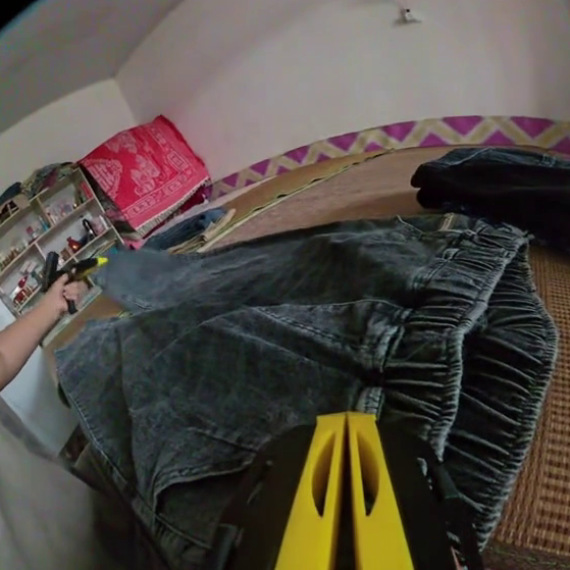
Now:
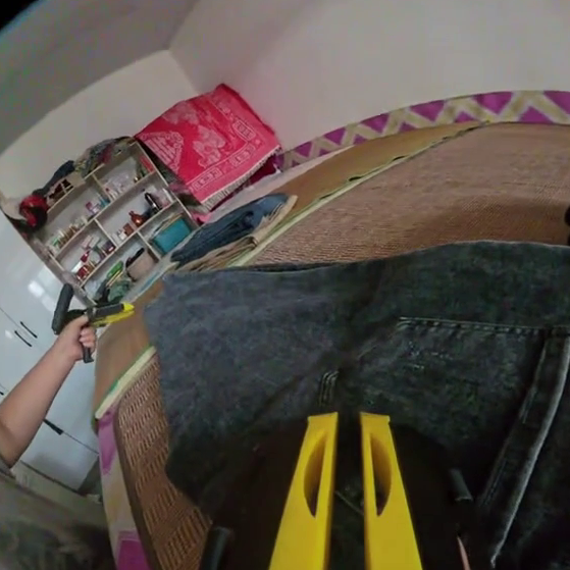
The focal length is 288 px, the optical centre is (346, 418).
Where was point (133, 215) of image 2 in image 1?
[70, 241]
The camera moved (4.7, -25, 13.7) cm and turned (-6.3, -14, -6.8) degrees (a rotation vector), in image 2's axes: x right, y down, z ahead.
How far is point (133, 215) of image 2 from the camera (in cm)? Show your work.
In image 1: (70, 241)
Lens distortion: too large to triangulate
Depth by eye ≈ 176.0 cm
